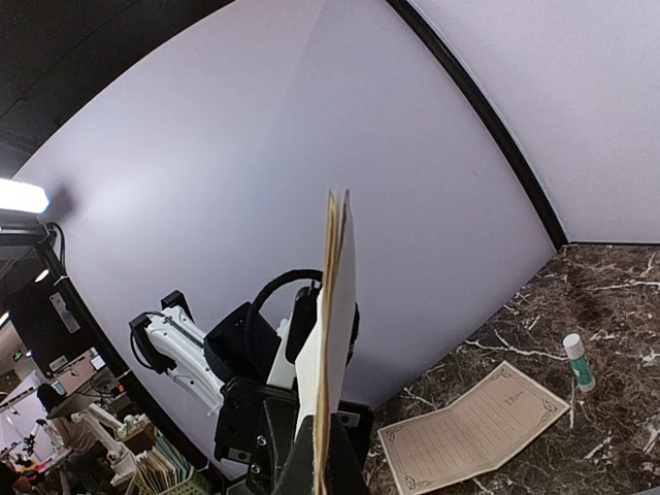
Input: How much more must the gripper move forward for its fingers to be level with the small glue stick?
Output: 19.7 centimeters
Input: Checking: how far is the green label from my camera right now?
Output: 34.2 centimeters
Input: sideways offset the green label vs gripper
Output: right by 32.4 centimeters
